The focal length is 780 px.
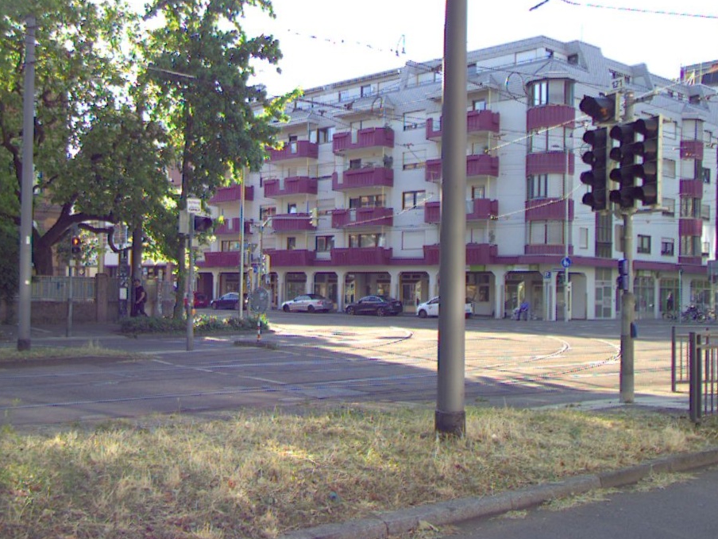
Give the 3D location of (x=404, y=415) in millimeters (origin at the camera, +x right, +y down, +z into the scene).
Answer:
(432, 1384, 7896)

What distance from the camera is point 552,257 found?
51361mm

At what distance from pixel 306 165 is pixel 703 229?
31246mm

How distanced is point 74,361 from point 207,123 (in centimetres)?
1456

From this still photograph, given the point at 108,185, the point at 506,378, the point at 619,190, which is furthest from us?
the point at 108,185

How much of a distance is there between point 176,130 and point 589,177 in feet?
74.4

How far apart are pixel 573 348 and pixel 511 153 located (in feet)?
108

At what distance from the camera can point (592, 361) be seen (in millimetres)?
17659

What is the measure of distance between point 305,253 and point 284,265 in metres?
3.40

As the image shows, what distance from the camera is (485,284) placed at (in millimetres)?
58071

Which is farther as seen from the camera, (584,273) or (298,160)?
(298,160)

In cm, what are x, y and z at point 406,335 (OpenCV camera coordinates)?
(140, 197, 2503)

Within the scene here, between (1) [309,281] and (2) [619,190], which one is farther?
(1) [309,281]

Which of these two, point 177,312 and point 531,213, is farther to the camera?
point 531,213

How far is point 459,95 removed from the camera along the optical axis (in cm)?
702

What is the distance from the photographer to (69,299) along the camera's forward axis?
28434mm

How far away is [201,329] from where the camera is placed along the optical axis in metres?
26.3

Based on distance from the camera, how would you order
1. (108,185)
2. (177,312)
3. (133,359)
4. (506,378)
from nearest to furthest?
(506,378)
(133,359)
(108,185)
(177,312)

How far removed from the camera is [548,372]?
15282 millimetres

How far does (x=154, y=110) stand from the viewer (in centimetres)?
2635

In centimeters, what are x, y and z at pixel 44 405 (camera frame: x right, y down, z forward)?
(-385, 160, 914)

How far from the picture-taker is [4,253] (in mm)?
26144

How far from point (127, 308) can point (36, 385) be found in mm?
20841
